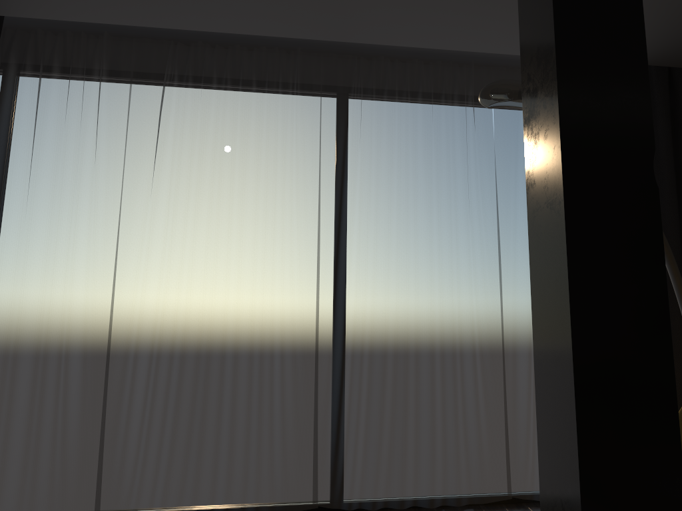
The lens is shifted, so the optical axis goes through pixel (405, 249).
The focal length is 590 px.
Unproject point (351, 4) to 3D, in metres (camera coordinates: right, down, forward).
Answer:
(-0.26, -1.18, 2.82)

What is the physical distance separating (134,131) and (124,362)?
1302mm

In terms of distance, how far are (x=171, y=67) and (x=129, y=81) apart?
25 cm

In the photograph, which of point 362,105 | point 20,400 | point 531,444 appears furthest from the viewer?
point 362,105

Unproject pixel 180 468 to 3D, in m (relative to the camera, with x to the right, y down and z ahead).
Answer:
(-1.19, 1.15, 3.08)

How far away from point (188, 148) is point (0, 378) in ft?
5.12

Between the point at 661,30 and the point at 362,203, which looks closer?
the point at 661,30

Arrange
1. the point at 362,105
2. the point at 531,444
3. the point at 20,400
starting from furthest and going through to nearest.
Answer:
the point at 362,105, the point at 531,444, the point at 20,400

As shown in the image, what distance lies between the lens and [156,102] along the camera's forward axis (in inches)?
135

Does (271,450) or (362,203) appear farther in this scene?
(362,203)

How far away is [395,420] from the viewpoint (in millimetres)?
3321

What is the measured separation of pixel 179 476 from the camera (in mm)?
3079

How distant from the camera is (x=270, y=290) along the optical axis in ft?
11.0

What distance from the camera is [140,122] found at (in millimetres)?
3359

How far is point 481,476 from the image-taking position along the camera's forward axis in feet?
10.9

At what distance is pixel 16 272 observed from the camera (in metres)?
3.15

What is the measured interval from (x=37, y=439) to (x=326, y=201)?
1942 millimetres

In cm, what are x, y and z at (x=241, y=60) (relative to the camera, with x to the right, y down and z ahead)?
(-99, -114, 354)

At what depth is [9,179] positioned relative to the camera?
318 centimetres

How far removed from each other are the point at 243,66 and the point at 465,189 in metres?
1.52

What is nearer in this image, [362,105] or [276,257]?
[276,257]

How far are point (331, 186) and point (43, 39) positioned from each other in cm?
185

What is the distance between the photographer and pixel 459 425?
3.35 m
